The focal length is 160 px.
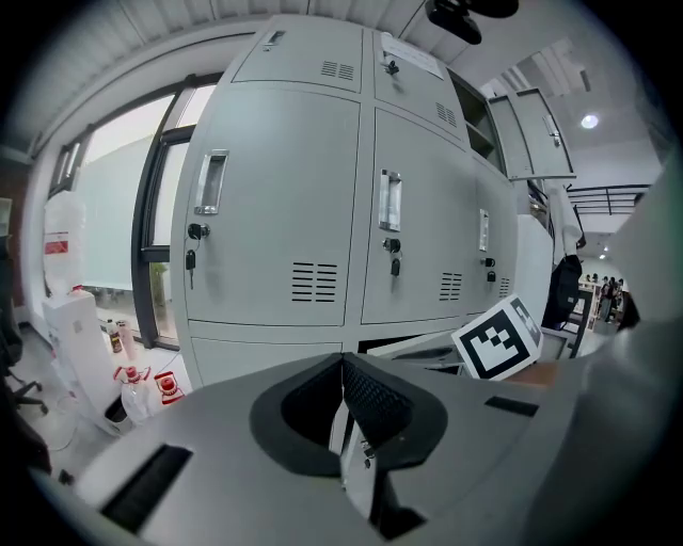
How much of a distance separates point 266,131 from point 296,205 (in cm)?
14.1

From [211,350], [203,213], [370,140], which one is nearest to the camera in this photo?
[203,213]

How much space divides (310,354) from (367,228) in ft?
0.757

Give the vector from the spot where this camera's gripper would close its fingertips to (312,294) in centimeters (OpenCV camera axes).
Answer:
(-5.1, -2.2, 13.4)

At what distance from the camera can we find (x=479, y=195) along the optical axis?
0.314m

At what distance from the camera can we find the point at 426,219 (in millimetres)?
279

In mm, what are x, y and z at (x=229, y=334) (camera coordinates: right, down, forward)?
(-175, 95, 219)

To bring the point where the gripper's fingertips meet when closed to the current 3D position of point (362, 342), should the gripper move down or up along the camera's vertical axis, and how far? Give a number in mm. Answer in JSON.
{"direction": "down", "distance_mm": 69}

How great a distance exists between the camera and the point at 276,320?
235mm

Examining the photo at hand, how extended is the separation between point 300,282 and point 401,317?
0.197 metres

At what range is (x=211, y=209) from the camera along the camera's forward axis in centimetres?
19.2

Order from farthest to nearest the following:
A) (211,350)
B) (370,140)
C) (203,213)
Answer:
(370,140)
(211,350)
(203,213)

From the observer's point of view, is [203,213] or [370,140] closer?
[203,213]

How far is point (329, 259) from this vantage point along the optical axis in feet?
0.800

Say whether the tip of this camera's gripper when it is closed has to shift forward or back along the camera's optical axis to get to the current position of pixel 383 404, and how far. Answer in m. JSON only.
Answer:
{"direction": "back", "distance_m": 0.044}

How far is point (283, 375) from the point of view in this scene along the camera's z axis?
7.6 centimetres

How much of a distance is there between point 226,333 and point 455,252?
46.3 centimetres

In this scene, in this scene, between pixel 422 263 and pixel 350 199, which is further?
pixel 422 263

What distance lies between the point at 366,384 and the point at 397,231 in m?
0.247

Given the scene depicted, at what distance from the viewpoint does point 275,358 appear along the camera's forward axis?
24.1 cm

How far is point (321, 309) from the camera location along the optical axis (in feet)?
0.821

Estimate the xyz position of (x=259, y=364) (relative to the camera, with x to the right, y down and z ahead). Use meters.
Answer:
(-0.135, 0.152, 0.236)

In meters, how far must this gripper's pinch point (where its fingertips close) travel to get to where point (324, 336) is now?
0.159

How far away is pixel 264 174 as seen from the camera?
0.674ft

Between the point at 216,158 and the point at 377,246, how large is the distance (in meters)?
0.299

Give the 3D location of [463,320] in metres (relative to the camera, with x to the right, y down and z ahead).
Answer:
(0.312, 0.116, 0.341)

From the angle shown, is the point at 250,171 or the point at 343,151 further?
the point at 343,151
